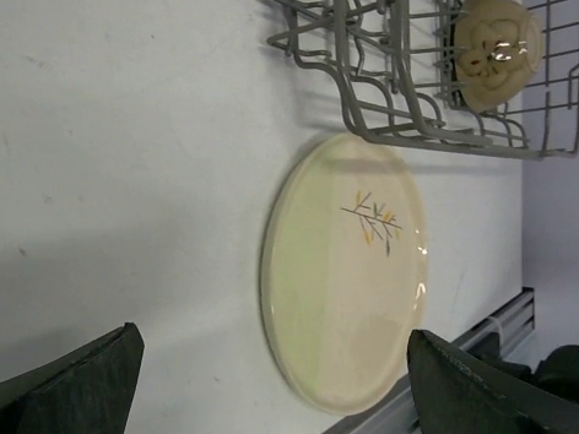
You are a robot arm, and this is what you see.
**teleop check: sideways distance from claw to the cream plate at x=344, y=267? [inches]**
I'd say 1.7 in right.

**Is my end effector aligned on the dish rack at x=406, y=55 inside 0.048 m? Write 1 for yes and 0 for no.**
0

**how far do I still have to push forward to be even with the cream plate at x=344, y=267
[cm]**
15.7 cm more.

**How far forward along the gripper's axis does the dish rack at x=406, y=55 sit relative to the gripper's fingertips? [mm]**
Around 146 mm to go.

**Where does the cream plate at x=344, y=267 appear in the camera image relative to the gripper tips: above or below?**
The cream plate at x=344, y=267 appears above the gripper tips in the camera image.

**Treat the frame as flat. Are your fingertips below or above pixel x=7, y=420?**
In the frame, the fingertips are above pixel x=7, y=420.

